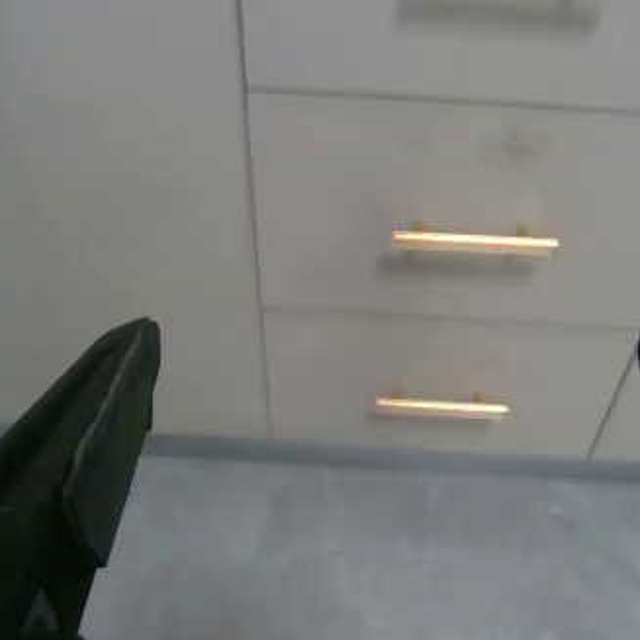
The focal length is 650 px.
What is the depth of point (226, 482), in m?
0.84
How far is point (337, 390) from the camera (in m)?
0.76
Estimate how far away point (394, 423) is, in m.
0.80
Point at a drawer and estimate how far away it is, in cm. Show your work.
Location: (345, 359)
Edge pixels: (269, 373), (611, 394)
Apparent size = √((611 − 269)² + (394 − 373)²) = 343 px
Actual size ≈ 39.7 cm
Depth = focal length × actual size / apparent size = 650 × 39.7 / 343 = 75.2 cm
